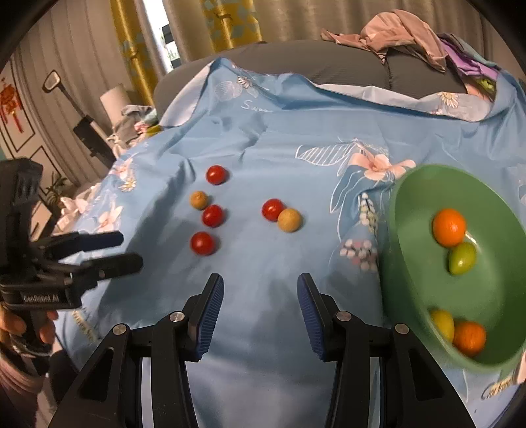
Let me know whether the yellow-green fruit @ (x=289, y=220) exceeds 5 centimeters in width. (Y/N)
N.

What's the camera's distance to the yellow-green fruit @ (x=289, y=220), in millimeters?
It's roughly 214 millimeters from the lens.

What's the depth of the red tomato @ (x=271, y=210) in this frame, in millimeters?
Depth: 229 millimeters.

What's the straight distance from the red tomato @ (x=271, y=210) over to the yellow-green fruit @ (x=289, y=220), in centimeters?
Looks like 2.7 centimeters.

